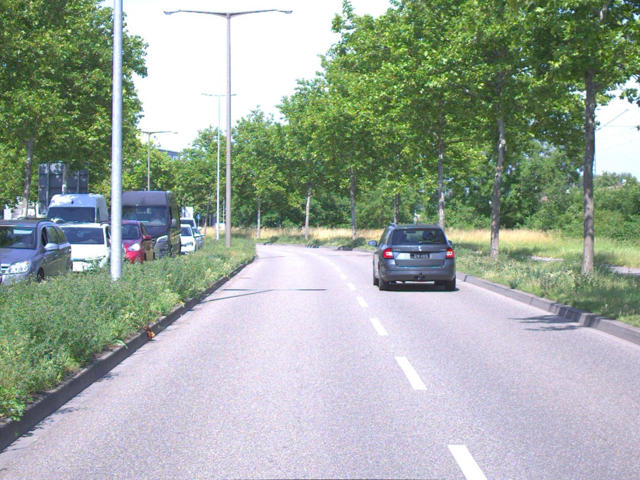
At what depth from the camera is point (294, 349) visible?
16.9 metres

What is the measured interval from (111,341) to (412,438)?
4.37 m

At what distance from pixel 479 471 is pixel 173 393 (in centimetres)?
460

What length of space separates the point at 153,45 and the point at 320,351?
42.9 m

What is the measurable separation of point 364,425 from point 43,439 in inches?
96.2

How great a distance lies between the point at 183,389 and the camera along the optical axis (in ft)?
42.2

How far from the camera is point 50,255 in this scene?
24.0 meters

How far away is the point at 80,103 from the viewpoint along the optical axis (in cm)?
5600

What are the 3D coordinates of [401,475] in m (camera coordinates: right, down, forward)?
(0.51, 1.46, 8.55)

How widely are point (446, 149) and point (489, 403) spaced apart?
171 ft

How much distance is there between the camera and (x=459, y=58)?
4316cm

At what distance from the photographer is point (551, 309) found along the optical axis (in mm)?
23629

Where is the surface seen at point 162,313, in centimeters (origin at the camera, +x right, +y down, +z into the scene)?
(-220, 102, 1917)

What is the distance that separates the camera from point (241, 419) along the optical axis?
10916 mm

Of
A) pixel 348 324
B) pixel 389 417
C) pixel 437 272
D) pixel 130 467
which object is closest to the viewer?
pixel 130 467

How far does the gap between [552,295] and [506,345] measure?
757 cm

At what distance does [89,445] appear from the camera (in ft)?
31.4

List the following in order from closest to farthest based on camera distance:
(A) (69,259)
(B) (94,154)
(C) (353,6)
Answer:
(A) (69,259) < (C) (353,6) < (B) (94,154)

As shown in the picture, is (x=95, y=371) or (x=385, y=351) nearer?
(x=95, y=371)

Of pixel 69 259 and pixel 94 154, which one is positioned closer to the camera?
pixel 69 259

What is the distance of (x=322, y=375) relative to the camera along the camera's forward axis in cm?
1405

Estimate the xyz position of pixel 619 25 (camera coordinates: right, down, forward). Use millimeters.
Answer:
(6773, -4838, 30997)

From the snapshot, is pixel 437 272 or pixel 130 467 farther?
pixel 437 272
